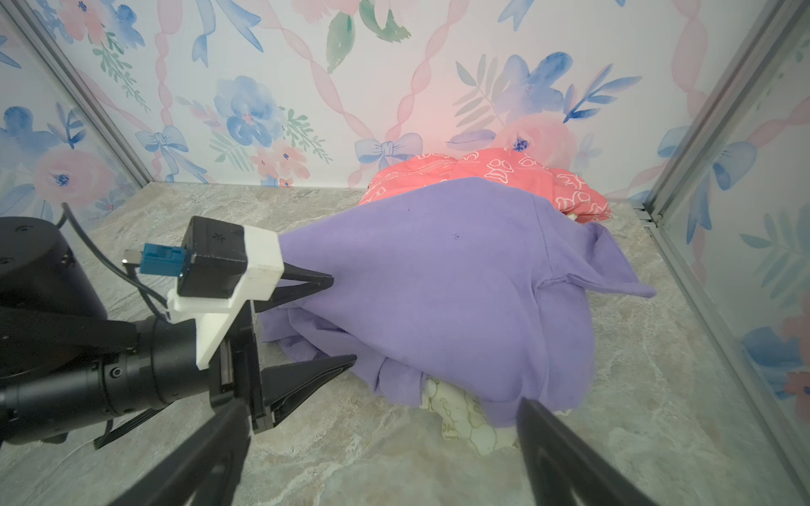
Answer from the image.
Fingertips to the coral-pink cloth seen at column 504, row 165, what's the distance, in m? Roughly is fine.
About 0.39 m from the coral-pink cloth seen at column 504, row 165.

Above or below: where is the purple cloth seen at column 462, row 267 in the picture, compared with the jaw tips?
In the picture, the purple cloth seen at column 462, row 267 is above the jaw tips.

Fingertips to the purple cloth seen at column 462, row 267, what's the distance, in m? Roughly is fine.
About 0.22 m from the purple cloth seen at column 462, row 267.

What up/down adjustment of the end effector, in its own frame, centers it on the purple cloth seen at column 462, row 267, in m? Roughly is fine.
The gripper's vertical error to the purple cloth seen at column 462, row 267, expressed in its own frame, is 0.06 m down.

